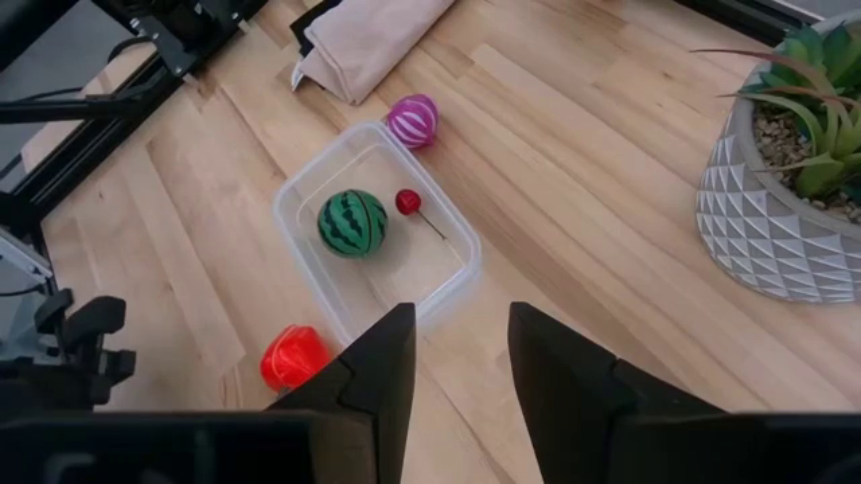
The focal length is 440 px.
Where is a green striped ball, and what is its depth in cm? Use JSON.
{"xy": [351, 219], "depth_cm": 36.7}
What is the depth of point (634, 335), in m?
0.32
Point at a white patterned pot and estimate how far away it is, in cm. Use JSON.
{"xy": [782, 246], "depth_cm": 23.2}
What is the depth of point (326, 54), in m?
0.48
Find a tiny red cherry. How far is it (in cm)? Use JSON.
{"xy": [408, 200], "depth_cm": 40.5}
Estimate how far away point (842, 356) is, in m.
0.28
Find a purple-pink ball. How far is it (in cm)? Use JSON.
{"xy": [413, 116], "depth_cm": 40.3}
